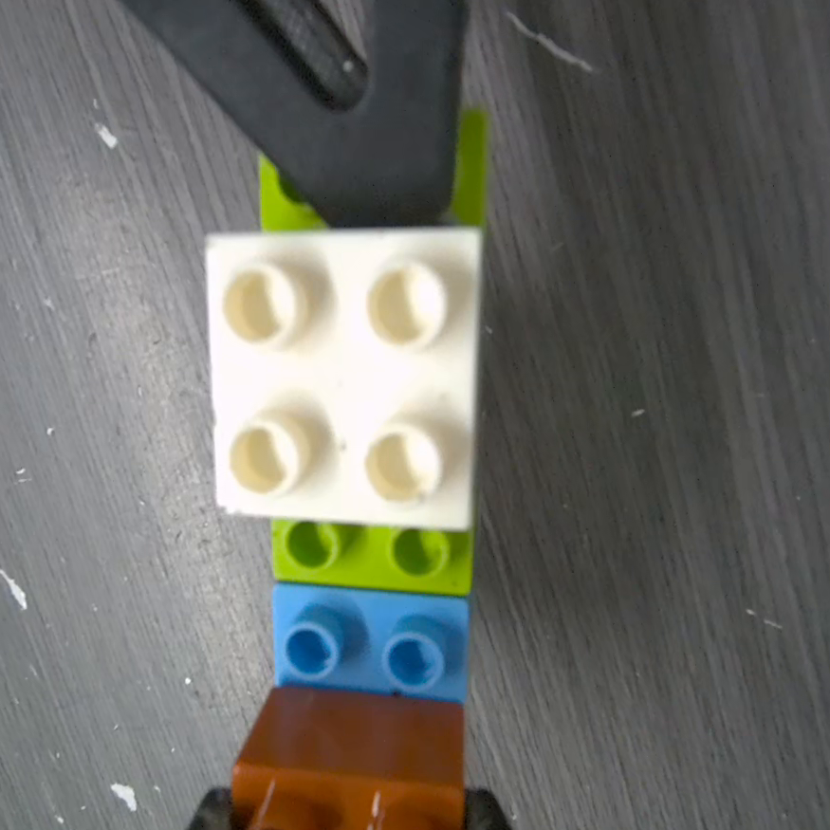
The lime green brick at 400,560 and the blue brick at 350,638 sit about 1.5 cm from each other.
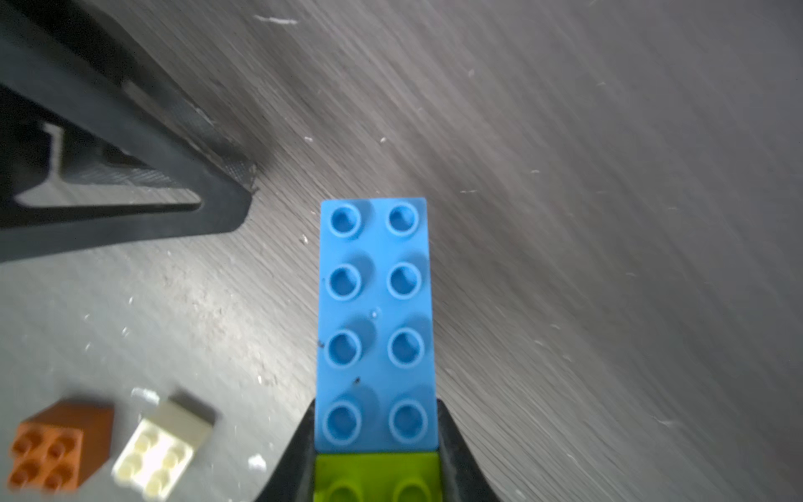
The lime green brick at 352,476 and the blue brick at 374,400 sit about 1.7 cm from each other.
